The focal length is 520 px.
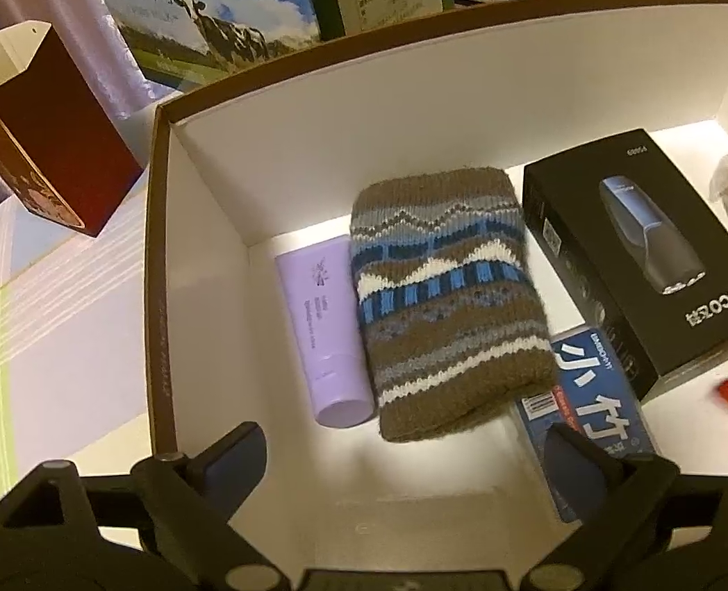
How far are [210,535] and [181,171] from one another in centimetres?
18.7

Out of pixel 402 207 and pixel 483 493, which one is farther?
pixel 402 207

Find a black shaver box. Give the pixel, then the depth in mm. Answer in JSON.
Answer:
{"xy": [641, 253], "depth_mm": 209}

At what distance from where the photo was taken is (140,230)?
1.121ft

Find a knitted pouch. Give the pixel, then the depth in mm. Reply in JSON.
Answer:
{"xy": [447, 309], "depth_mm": 226}

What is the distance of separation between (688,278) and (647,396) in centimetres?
5.6

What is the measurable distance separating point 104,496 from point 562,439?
0.107m

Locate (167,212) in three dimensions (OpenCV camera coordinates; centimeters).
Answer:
(-7.8, -3.3, 19.3)

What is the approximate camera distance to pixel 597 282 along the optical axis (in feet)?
0.702

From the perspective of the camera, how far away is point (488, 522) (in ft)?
0.683

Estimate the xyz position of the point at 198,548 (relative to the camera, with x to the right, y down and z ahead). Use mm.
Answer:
(-25, 37, 67)

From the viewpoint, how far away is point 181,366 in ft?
0.539

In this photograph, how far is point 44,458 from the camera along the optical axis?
0.877 ft

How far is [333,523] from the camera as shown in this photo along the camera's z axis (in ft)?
0.726

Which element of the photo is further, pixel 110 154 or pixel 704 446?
pixel 110 154

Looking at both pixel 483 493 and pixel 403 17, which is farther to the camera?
pixel 403 17

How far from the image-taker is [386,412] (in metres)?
0.226

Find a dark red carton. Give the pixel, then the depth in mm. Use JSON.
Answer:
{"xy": [45, 135], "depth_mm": 276}

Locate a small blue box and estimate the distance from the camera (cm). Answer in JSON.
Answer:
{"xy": [601, 405], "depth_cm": 19.4}

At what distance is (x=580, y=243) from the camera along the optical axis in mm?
219

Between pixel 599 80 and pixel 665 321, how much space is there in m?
0.144

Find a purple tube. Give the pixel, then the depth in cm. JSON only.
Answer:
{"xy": [323, 328], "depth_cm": 24.8}

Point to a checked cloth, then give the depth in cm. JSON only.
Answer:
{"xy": [3, 351], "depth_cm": 31.5}
